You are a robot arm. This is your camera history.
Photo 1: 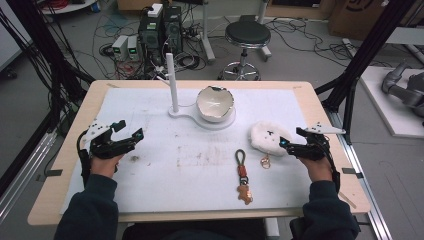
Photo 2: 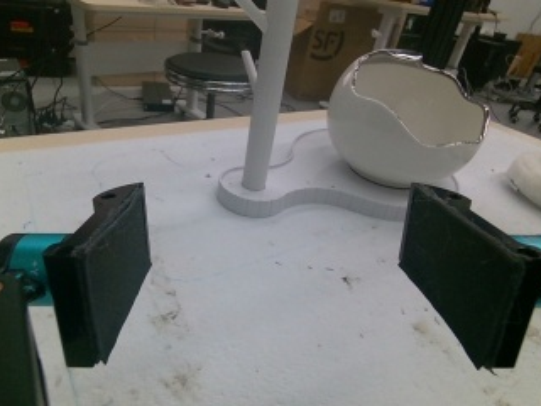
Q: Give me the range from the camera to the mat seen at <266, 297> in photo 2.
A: About 22.7cm.
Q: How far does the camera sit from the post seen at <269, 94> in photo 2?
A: About 26.4cm.
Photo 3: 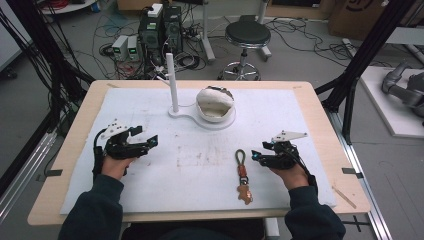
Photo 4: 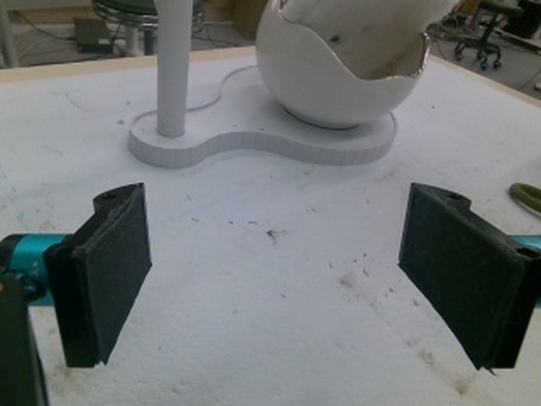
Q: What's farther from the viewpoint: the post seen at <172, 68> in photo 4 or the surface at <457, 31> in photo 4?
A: The surface at <457, 31> in photo 4.
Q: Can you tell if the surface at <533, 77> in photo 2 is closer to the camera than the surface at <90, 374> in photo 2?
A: No.
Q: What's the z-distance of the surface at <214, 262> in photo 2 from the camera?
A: About 24.3cm.
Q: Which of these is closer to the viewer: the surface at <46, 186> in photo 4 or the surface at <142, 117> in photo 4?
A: The surface at <46, 186> in photo 4.
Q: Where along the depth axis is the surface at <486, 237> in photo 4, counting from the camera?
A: About 7.8cm.
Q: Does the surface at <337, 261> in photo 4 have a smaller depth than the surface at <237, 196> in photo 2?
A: Yes.
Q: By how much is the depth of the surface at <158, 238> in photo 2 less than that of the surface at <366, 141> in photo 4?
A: 6.3cm.
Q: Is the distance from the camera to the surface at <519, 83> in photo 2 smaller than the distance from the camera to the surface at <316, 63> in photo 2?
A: No.
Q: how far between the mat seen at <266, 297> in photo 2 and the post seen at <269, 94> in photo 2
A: About 14.1cm.
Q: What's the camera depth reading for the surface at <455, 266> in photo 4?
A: About 8.7cm.
